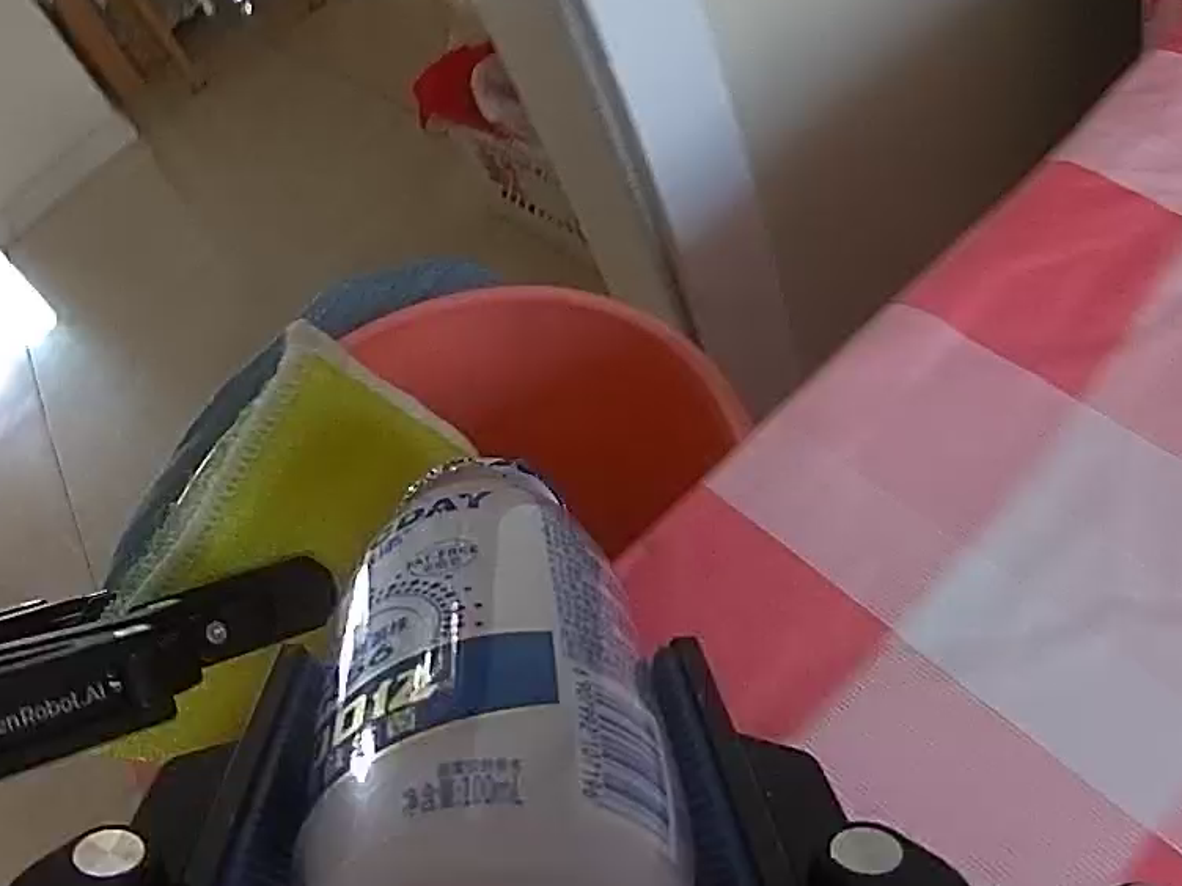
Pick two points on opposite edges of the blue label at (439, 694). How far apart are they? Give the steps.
Actual size ≈ 2.5 cm
Endpoints: (324, 738), (553, 651)
Apparent size = √((553 - 324)² + (738 - 651)²) = 245 px
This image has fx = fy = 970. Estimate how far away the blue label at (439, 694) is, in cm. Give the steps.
Distance from the camera = focal length × actual size / apparent size = 970 × 2.5 / 245 = 9.9 cm
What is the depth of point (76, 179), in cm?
213.4
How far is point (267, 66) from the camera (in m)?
2.04
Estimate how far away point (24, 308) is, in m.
1.82
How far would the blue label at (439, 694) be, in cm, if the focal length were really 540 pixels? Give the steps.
Distance from the camera = focal length × actual size / apparent size = 540 × 2.5 / 245 = 5.5 cm
